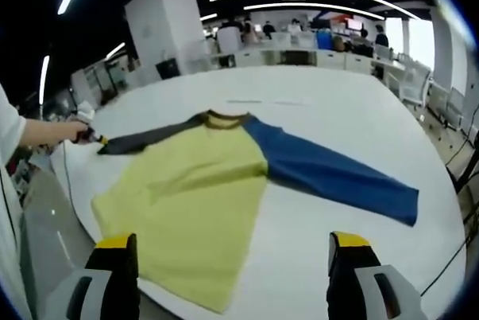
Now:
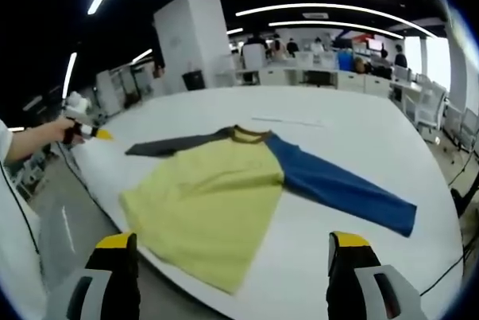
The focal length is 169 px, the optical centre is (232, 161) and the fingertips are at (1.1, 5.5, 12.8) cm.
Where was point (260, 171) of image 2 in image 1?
[240, 161]
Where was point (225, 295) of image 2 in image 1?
[214, 314]
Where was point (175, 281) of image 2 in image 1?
[156, 299]
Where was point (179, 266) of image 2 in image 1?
[159, 282]
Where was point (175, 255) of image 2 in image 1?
[153, 269]
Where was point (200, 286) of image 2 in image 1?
[185, 305]
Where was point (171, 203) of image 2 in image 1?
[145, 206]
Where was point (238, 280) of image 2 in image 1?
[226, 296]
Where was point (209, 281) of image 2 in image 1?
[194, 299]
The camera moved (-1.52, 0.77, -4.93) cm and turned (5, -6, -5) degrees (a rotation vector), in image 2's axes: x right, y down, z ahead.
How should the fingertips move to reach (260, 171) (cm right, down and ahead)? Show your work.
In image 1: (240, 161)
Lens distortion: small
Without the rotation = (240, 161) rotated by (-5, 6, 5) degrees = (257, 177)
Shift in y = 177 - 171 = 6 px, too small to triangulate
Depth ≈ 36.4 cm
Right of the camera ≈ 6.1 cm
Down from the camera ≈ 2.3 cm
Offset = (right, down, depth) - fingertips = (6.1, 2.3, 36.4) - (1.1, 5.5, 12.8) = (5.0, -3.2, 23.6) cm
Between the fingers? no
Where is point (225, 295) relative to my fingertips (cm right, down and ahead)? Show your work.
In image 1: (214, 314)
Lens distortion: too large to triangulate
Depth ≈ 17.5 cm
Right of the camera ≈ -0.9 cm
Down from the camera ≈ 18.2 cm
Offset = (right, down, depth) - fingertips = (-0.9, 18.2, 17.5) - (1.1, 5.5, 12.8) = (-2.0, 12.7, 4.7) cm
Between the fingers? no
